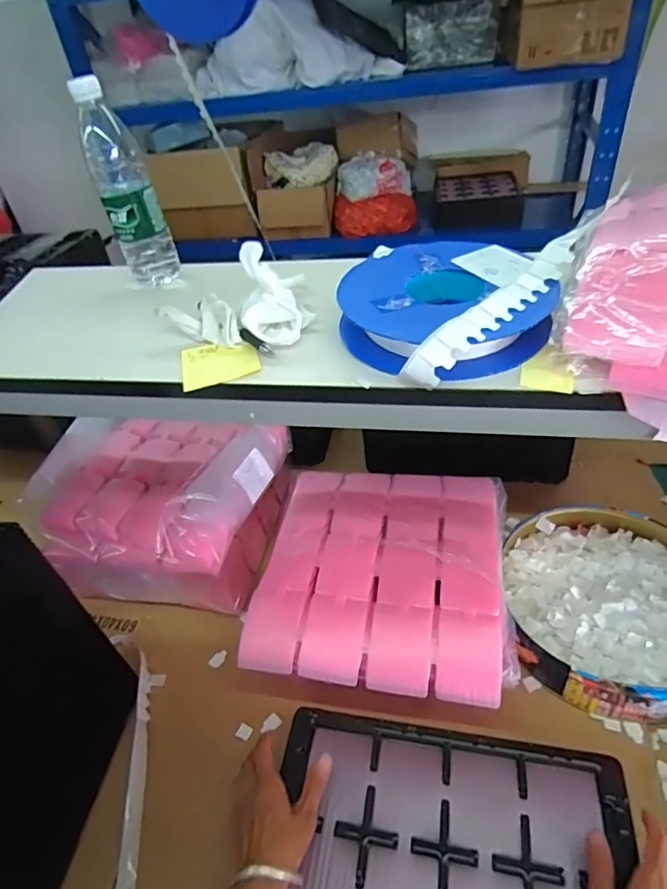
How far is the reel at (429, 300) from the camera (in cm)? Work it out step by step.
Opposite edges: (336, 302), (558, 302)
True size ≈ 22.1 cm
Size in pixels = 558 - 336 = 222 px
Focal length ≈ 510 px
Depth = focal length * true size / size in pixels = 510 * 22.1 / 222 = 50.8 cm
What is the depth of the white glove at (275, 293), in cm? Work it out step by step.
Opposite edges: (261, 244), (261, 341)
True size ≈ 10.2 cm
Size in pixels = 341 - 244 = 97 px
Depth = focal length * true size / size in pixels = 510 * 10.2 / 97 = 53.6 cm
